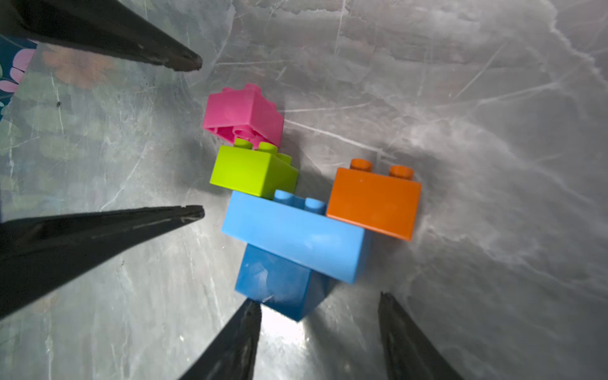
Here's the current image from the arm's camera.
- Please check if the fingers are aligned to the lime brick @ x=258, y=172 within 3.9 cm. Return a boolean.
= False
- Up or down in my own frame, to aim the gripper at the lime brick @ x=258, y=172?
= up
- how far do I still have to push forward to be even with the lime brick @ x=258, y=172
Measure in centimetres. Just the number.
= 2.0
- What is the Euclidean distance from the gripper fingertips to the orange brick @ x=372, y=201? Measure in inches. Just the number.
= 2.1
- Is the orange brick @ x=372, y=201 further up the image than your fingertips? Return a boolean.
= True
